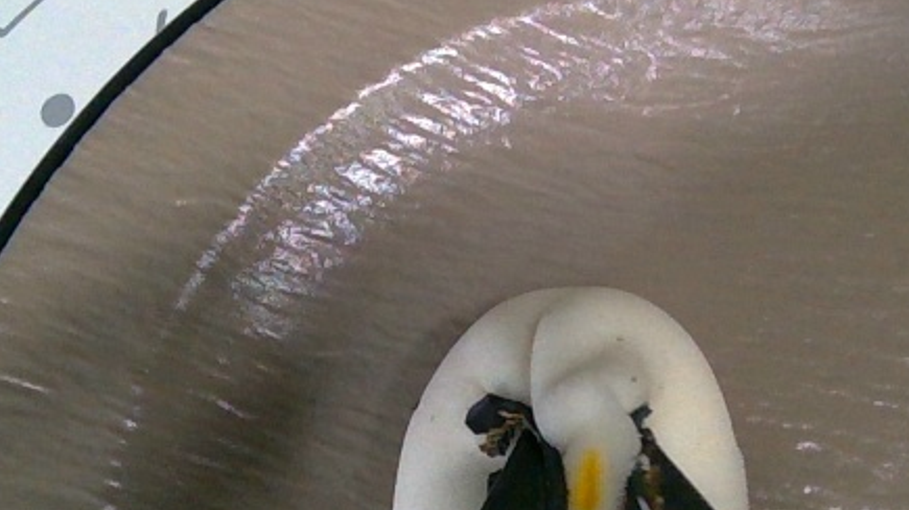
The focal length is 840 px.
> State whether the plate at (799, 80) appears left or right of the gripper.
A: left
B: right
B
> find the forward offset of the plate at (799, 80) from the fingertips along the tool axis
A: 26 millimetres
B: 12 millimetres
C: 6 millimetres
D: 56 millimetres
D
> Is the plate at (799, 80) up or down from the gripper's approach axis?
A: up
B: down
A
